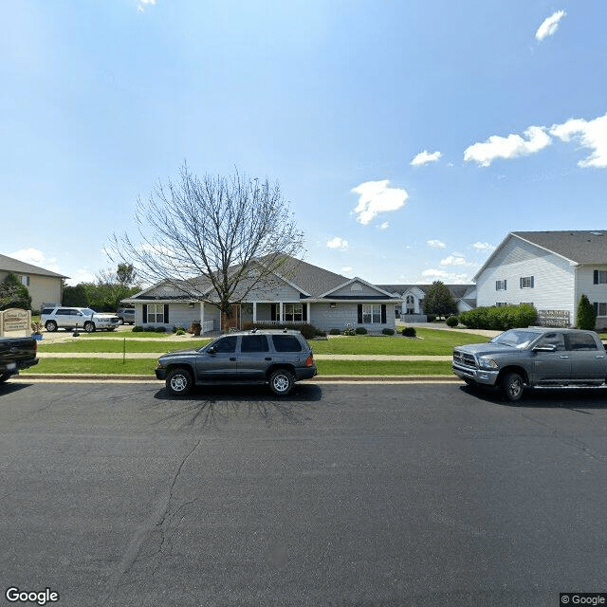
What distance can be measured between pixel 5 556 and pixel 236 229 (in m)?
12.5

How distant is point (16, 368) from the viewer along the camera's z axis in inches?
398

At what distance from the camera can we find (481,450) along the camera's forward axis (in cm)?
577

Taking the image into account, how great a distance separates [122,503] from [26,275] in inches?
2082

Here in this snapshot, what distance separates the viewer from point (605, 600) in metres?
2.77

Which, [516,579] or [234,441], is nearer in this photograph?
[516,579]

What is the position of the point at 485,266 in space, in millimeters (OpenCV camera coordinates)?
(22485, -4638, 46000)

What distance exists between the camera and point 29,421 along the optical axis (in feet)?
23.2

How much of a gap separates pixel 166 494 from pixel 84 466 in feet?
5.25

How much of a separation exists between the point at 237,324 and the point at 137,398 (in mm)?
20538

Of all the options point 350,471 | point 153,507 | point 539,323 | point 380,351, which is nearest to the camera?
point 153,507

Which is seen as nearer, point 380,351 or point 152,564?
point 152,564

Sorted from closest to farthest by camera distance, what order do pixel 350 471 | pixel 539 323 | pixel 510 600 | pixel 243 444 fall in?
pixel 510 600 → pixel 350 471 → pixel 243 444 → pixel 539 323

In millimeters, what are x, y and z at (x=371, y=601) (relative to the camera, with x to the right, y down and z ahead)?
(501, 2203, 2744)

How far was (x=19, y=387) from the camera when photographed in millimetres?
10047

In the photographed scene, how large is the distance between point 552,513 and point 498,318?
35383mm

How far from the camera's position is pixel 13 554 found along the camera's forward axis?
3.21 metres

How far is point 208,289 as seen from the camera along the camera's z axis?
26.5 meters

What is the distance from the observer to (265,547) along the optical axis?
132 inches

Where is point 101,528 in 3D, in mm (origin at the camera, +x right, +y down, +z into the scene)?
(-1978, 2200, 3629)

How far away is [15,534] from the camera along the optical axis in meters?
3.50

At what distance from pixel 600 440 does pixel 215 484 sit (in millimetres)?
6292

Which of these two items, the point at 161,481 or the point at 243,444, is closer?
the point at 161,481
